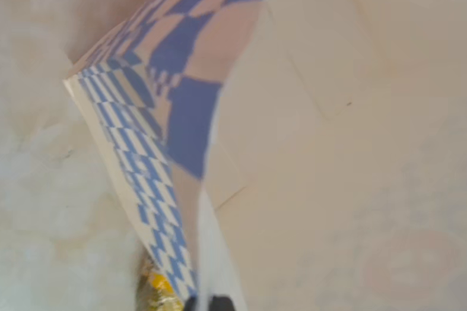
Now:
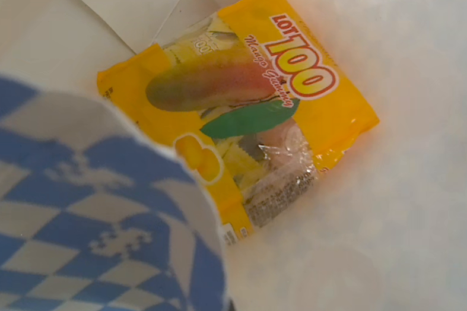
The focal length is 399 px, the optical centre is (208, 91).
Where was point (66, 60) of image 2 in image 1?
[1, 201]
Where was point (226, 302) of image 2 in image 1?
moved
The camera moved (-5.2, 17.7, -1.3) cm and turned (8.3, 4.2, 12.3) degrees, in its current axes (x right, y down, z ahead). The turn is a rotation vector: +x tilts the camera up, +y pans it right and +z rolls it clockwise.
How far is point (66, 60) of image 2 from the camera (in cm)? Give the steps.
Same point in image 1: (1, 201)
Lens distortion: small, but non-square pixels can throw off triangulation
Depth by eye ≈ 29.1 cm
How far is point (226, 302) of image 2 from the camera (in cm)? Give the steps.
Same point in image 1: it moved, so can't triangulate
Depth by eye ≈ 8.3 cm
